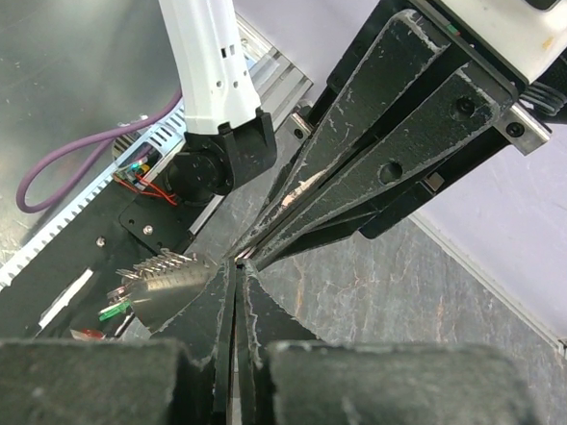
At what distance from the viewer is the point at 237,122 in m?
0.386

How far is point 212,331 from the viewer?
0.084 meters

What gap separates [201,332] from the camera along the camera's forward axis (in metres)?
0.082

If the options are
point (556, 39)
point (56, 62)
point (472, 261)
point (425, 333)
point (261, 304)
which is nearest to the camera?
point (261, 304)

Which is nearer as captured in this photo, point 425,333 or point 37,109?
point 37,109

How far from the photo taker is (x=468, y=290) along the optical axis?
71.8cm

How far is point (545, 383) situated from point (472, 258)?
9.07 inches

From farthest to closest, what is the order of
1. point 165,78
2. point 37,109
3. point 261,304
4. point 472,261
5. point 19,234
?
point 472,261 > point 165,78 > point 37,109 > point 19,234 > point 261,304

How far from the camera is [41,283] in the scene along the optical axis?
0.383 meters

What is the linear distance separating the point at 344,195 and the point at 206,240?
35.4 centimetres

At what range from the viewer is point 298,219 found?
0.558 ft

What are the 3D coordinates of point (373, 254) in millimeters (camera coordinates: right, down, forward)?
(133, 63, 637)

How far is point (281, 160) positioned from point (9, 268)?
1.225 feet

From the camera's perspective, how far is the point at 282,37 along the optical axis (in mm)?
670

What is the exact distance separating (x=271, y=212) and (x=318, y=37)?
54.9 cm

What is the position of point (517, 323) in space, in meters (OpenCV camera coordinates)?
(0.399, 0.192, 0.753)

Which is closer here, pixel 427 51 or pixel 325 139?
pixel 427 51

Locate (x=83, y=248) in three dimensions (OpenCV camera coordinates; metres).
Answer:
(-0.210, 0.038, 0.416)

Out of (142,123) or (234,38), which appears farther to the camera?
(142,123)

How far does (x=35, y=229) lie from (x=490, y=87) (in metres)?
0.413

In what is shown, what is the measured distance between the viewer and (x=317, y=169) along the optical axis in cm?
16.8

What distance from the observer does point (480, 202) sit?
0.729 metres

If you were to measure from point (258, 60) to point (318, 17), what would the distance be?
0.352 feet
